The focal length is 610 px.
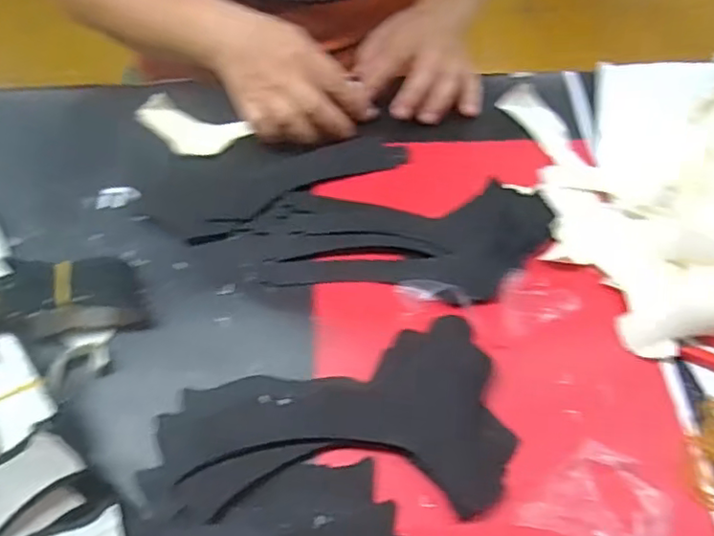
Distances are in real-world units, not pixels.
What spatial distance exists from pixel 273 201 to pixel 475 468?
23.3cm

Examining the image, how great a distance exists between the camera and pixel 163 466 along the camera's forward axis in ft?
1.136

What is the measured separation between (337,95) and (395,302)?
6.83 inches

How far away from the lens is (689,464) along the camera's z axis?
1.187 feet

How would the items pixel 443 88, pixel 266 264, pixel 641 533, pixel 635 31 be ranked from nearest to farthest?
pixel 641 533
pixel 266 264
pixel 443 88
pixel 635 31

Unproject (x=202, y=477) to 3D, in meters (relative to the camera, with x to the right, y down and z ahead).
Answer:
(-0.086, 0.117, 0.342)

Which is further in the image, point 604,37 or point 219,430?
point 604,37

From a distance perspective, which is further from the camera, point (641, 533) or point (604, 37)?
point (604, 37)

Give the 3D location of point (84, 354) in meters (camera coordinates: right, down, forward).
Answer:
(-0.170, 0.054, 0.383)

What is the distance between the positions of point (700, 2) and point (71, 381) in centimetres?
226.8

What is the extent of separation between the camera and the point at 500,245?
1.393ft

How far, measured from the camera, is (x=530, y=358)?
39.1cm

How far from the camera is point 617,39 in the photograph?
2022mm

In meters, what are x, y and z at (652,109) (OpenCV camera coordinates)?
(0.246, -0.132, 0.510)

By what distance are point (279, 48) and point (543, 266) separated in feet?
0.819

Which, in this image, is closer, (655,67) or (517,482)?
(517,482)

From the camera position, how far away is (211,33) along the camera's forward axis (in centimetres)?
48.5

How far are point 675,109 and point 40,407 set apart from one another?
1.687 ft

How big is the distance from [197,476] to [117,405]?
2.78 inches

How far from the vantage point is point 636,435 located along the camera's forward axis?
0.370 metres

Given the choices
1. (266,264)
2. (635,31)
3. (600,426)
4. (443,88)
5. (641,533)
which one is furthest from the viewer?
(635,31)

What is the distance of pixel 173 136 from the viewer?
47.4 cm

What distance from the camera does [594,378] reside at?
39.0 cm
